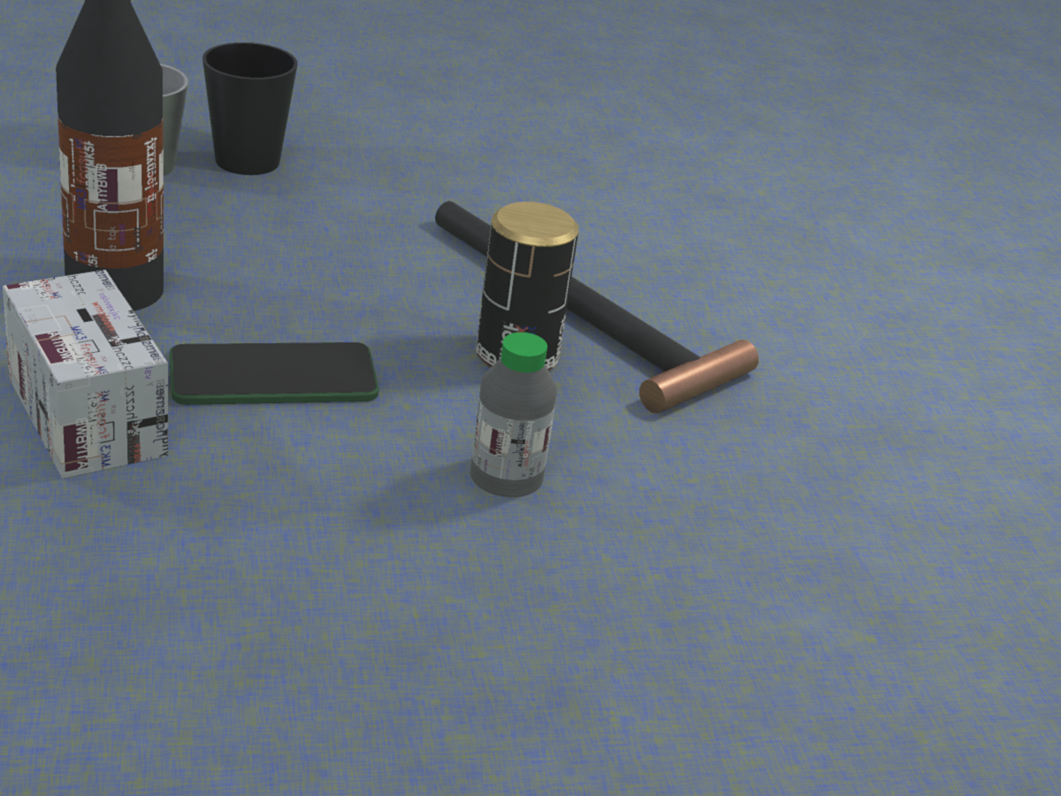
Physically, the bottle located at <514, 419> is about 0.117 meters in length.
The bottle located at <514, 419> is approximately 0.050 meters in width.
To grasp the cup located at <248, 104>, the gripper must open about 0.071 meters.
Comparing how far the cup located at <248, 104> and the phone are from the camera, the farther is the cup.
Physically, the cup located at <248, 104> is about 0.123 meters in length.
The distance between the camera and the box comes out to 1.040 meters.
